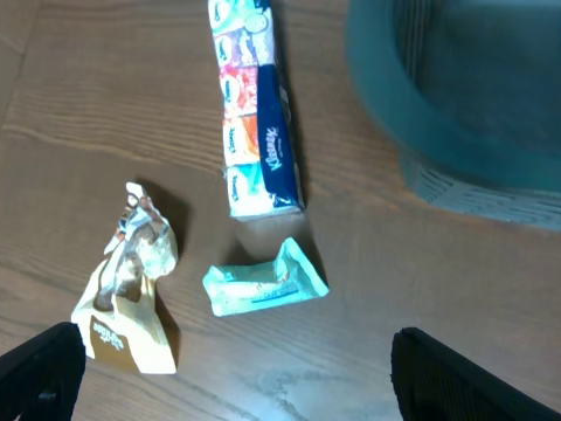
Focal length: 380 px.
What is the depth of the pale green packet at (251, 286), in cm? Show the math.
True span ≈ 11.2 cm
Edges: (212, 301), (311, 265)
Span in the image = √((311 - 212)² + (301 - 265)²) = 105 px
Distance from the camera = focal length · true span / span in the image = 380 · 11.2 / 105 = 40.5 cm
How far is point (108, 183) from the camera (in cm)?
51.5
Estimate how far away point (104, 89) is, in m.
0.544
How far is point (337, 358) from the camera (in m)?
0.395
